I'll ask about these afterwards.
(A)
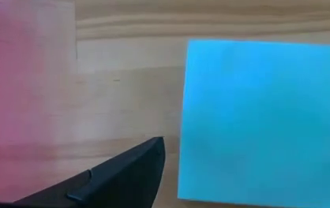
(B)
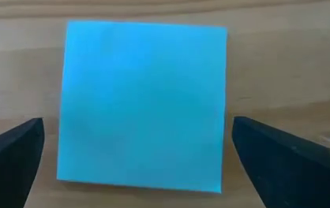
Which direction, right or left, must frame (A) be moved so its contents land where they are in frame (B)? left
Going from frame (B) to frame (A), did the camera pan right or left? left
